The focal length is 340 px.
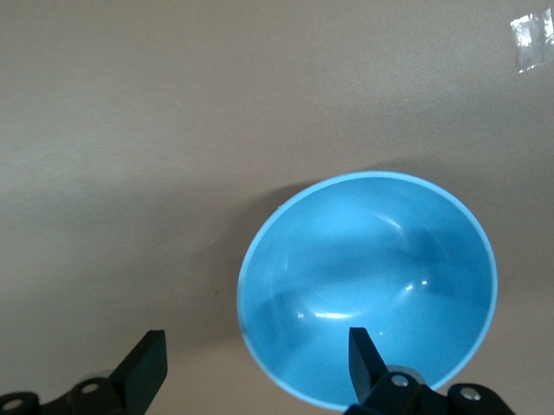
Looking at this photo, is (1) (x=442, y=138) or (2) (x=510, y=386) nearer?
(1) (x=442, y=138)

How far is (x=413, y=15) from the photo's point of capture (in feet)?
0.64

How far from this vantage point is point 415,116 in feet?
0.67

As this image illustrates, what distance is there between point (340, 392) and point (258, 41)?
0.21 metres

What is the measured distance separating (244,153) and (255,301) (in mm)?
89

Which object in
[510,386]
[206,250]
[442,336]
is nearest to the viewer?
[442,336]

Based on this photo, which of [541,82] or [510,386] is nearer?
[541,82]

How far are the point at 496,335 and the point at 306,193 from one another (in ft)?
0.61

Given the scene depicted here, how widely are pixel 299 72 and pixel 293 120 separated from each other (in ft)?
0.09

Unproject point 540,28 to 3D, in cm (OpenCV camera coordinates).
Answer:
(15.3, -10.8, 19.6)

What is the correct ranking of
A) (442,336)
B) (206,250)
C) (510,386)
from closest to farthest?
1. (442,336)
2. (206,250)
3. (510,386)

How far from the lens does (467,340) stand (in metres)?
0.18

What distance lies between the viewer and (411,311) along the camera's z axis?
20.8 cm

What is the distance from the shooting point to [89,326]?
0.23 meters

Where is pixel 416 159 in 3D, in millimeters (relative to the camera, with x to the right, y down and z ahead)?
(86, -33, 211)

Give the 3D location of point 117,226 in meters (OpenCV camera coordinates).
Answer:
(-0.105, 0.010, 0.216)

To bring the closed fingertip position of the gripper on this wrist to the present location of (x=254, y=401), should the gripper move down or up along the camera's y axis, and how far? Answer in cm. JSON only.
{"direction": "down", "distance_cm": 7.8}

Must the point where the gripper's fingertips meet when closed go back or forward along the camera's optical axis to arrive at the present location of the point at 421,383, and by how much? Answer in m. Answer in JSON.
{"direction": "back", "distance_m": 0.058}

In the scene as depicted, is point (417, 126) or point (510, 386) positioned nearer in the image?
point (417, 126)

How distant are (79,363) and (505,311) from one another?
303mm

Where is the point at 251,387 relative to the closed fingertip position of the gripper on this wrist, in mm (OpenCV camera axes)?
(-10, 66, 78)

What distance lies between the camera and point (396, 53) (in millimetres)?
198

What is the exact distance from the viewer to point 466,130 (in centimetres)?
20.7

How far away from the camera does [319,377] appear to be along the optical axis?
19.4 cm

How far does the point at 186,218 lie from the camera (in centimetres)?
21.6

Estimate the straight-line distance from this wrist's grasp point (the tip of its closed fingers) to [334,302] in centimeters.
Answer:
6.9
